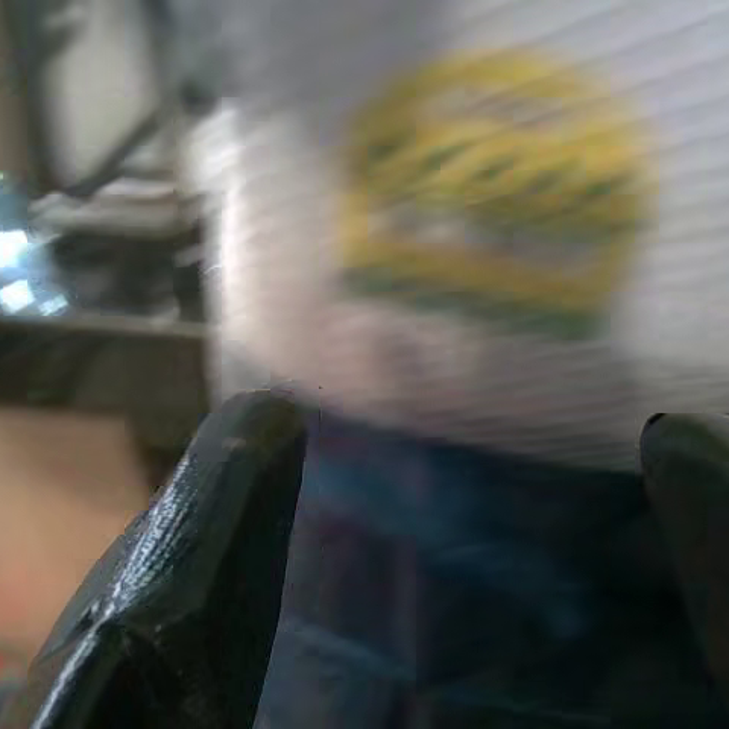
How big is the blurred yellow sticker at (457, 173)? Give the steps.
Physical size ≈ 8.2 cm
Edge pixels: (344, 149), (645, 214)
Apparent size = √((645 - 344)² + (214 - 149)²) = 308 px
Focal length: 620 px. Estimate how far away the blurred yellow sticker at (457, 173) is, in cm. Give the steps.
Depth = focal length × physical size / apparent size = 620 × 8.2 / 308 = 16.5 cm
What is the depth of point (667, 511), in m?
0.10
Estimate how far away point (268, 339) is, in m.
0.24
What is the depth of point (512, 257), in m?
0.18
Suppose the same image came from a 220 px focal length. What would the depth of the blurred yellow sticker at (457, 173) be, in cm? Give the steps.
Depth = focal length × physical size / apparent size = 220 × 8.2 / 308 = 5.9 cm
